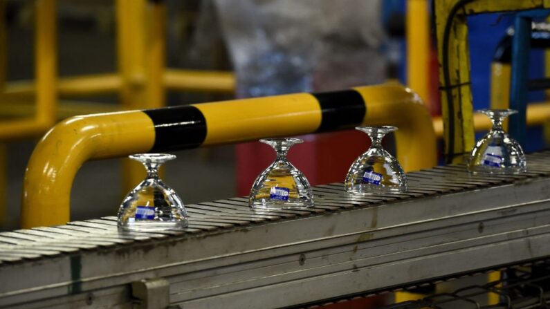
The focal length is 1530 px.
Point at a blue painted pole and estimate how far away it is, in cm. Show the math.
Position in the image: (519, 77)
Edges: (519, 144), (522, 16)
Size in pixels = √((522 − 519)² + (144 − 16)²) = 128 px
True size ≈ 24.5 cm
Depth = focal length × true size ÷ size in pixels = 1530 × 24.5 ÷ 128 = 292.9 cm
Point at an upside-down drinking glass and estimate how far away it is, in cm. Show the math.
Position in the image: (152, 200)
Edges: (151, 231), (153, 153)
Size in pixels = √((153 − 151)² + (231 − 153)²) = 78 px
True size ≈ 11.1 cm
Depth = focal length × true size ÷ size in pixels = 1530 × 11.1 ÷ 78 = 217.7 cm
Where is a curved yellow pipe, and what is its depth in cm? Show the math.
Position in the image: (216, 131)
Edges: (30, 162), (423, 106)
Size in pixels = √((423 − 30)² + (162 − 106)²) = 397 px
True size ≈ 68.4 cm
Depth = focal length × true size ÷ size in pixels = 1530 × 68.4 ÷ 397 = 263.6 cm
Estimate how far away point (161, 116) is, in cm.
260.0
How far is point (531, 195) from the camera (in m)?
2.447
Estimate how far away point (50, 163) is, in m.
2.470
